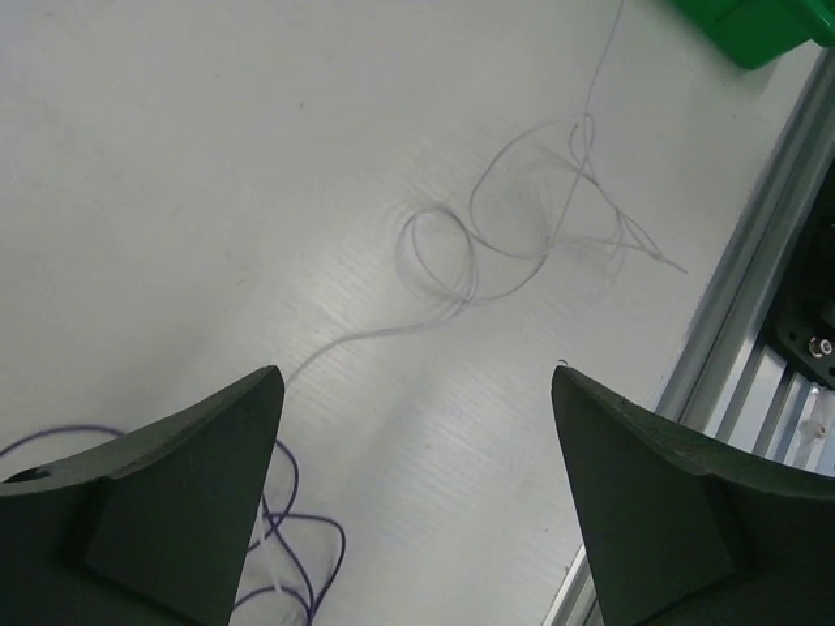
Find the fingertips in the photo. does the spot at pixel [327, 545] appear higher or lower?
lower
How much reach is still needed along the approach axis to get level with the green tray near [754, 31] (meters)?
0.288 meters
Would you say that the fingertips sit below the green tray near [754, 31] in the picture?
yes
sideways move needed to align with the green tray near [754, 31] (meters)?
right: 0.228 meters
